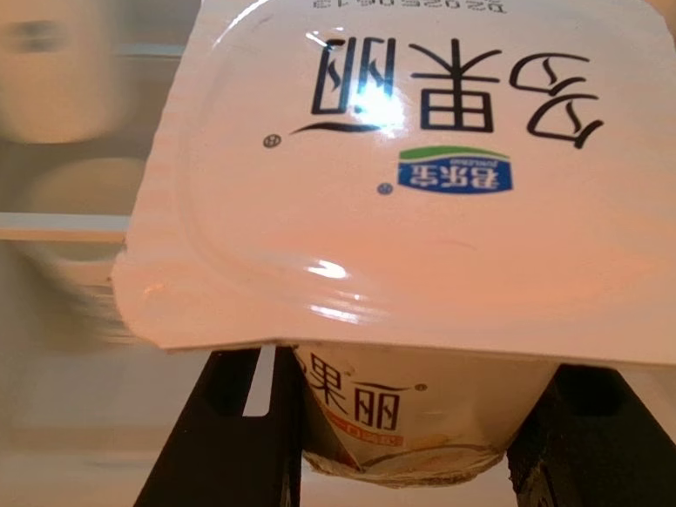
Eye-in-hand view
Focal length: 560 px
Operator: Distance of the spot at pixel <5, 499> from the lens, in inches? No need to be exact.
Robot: Approx. 11 in
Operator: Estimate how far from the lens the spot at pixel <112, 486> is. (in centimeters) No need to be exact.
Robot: Approx. 28 cm
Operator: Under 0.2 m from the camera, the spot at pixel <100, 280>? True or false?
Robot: False
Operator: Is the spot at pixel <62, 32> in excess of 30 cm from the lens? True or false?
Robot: False
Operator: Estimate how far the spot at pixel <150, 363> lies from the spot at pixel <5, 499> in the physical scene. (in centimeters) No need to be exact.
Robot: Approx. 10 cm
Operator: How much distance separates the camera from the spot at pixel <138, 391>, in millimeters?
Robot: Approx. 319 mm
